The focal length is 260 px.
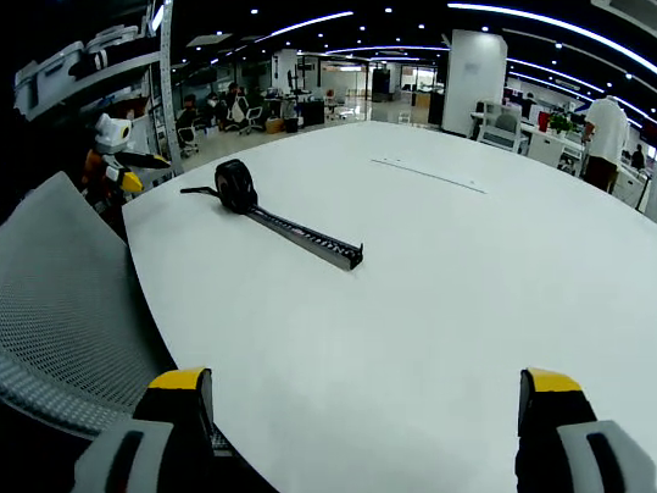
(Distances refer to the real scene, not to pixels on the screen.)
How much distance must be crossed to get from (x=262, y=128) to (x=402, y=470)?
17.297 feet

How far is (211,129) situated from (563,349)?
245.50 inches

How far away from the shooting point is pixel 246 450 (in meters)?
0.145

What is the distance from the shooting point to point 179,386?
3.26 inches

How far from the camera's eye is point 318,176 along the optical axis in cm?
57.2

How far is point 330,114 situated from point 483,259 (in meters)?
5.596

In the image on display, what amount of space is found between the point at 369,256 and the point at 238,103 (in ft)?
18.149

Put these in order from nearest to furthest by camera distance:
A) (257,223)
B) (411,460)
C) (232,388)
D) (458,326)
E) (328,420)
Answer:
(411,460) < (328,420) < (232,388) < (458,326) < (257,223)

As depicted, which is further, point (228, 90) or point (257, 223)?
point (228, 90)

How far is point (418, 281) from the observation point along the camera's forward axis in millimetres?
285

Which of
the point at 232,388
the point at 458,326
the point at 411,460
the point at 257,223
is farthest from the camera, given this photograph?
the point at 257,223

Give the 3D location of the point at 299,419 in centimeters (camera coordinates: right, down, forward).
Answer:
(-2.6, 13.4, 16.9)

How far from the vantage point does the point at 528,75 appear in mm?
3774

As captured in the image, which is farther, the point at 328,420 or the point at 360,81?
the point at 360,81

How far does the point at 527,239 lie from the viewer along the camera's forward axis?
0.342 m

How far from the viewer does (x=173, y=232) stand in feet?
1.349

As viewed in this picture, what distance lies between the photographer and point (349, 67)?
214.93 inches

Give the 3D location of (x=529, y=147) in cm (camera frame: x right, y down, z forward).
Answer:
(235.6, -123.0, 223.0)

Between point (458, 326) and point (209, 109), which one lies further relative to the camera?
point (209, 109)

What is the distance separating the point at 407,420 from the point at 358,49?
737.3cm

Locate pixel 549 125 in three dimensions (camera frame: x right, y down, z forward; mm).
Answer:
(2999, -1756, 2313)

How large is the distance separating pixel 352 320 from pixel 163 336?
21.3 centimetres

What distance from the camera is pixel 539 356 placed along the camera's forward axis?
0.586 feet
